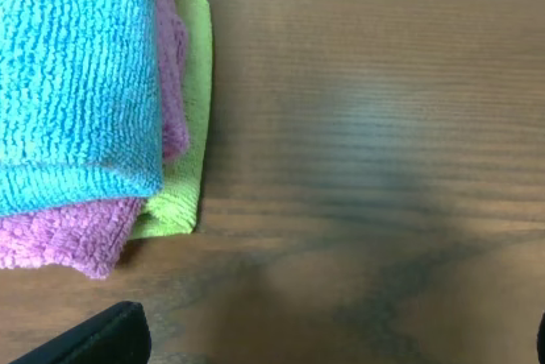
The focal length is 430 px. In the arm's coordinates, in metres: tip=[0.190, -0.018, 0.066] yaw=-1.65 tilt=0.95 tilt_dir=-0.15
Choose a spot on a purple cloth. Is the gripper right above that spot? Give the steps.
Purple cloth: pixel (71, 235)
Where the gripper would land: (315, 352)
Gap right in the image ≈ -0.083 m
Gap up in the image ≈ 0.032 m
Image right, in the arm's axes = (cos(yaw), sin(yaw)) = (cos(-1.65), sin(-1.65)) = (-0.079, -0.997)
Image up, in the arm's axes = (-sin(yaw), cos(yaw)) = (0.997, -0.079)
Move = gap right × image right + gap up × image up = -0.083 × (-0.079, -0.997) + 0.032 × (0.997, -0.079) = (0.038, 0.080) m
Goal = tip + move = (0.190, -0.018) + (0.038, 0.080) = (0.228, 0.062) m
Distance to move = √(0.038² + 0.080²) = 0.089 m
Lined up (within 0.02 m)? 0.089 ≥ 0.02, so no
